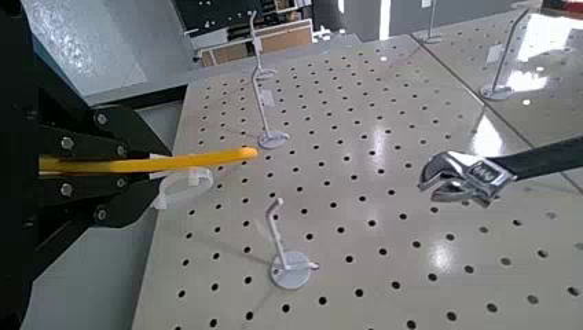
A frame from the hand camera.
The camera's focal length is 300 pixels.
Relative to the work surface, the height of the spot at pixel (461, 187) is 87 mm.
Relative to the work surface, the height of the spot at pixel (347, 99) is 0 mm.
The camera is 237 mm above the work surface.
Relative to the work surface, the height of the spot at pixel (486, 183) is 87 mm.
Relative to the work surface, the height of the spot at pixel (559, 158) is 90 mm.
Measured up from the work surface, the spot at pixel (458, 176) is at 89 mm.
